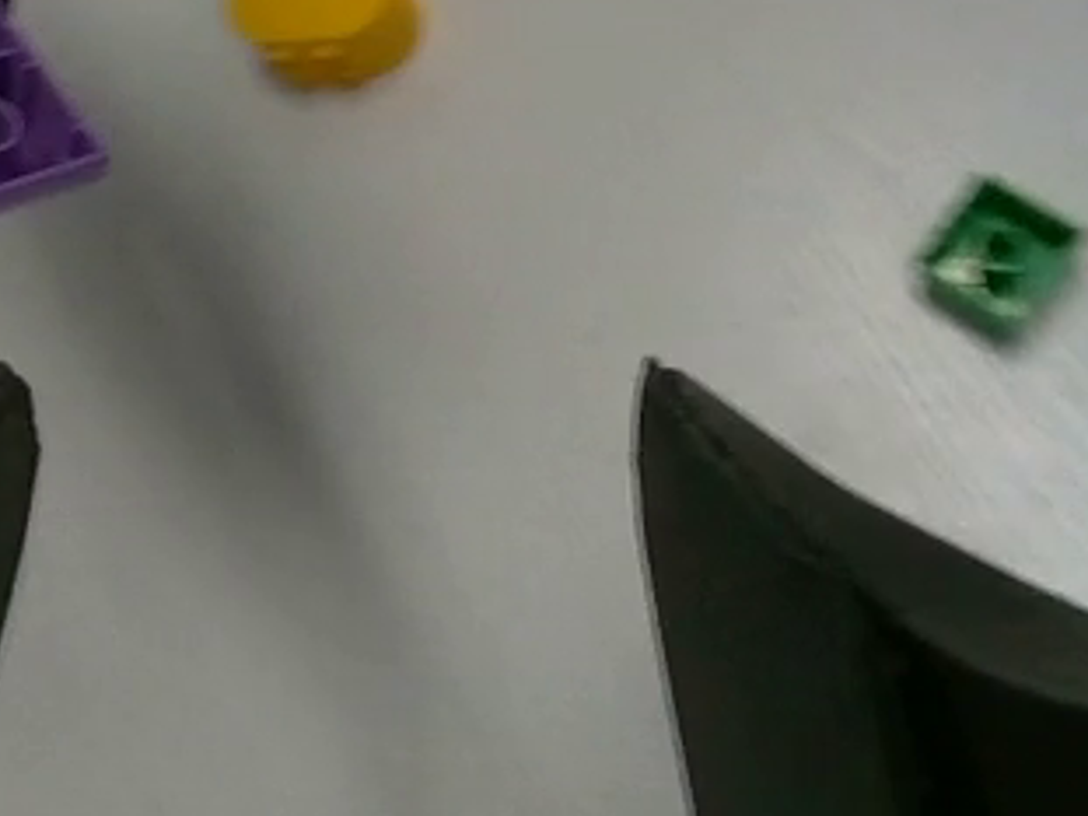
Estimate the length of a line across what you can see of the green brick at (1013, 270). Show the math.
True size ≈ 3.4 cm
Edge pixels: (943, 224), (1054, 297)
Apparent size = sqrt((1054 - 943)^2 + (297 - 224)^2) = 133 px
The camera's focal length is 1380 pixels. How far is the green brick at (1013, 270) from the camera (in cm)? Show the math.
Distance from the camera = focal length * true size / apparent size = 1380 * 3.4 / 133 = 35.3 cm
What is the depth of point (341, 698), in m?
0.417
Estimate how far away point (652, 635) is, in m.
0.388
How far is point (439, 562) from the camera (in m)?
0.419
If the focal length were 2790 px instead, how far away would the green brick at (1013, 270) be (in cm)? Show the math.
Distance from the camera = focal length * true size / apparent size = 2790 * 3.4 / 133 = 71.3 cm
